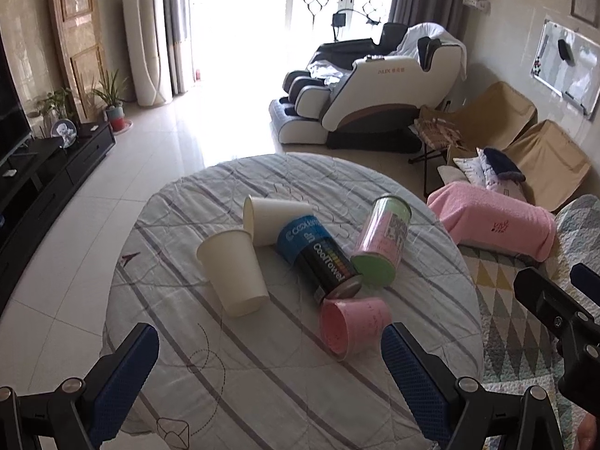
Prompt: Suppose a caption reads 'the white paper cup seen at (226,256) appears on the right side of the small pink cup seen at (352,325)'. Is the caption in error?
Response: yes

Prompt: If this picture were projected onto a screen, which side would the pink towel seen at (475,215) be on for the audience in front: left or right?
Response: right

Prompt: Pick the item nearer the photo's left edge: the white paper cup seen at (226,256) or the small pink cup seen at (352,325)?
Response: the white paper cup

